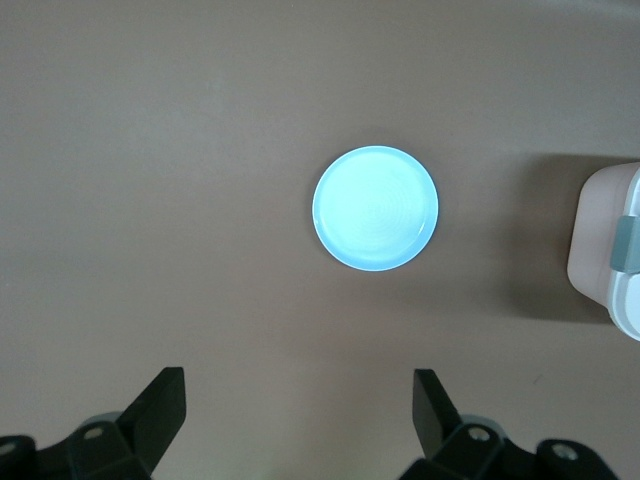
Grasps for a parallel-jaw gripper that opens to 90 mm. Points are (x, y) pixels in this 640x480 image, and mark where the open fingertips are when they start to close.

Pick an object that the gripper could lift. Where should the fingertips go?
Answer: [[382, 243], [387, 279]]

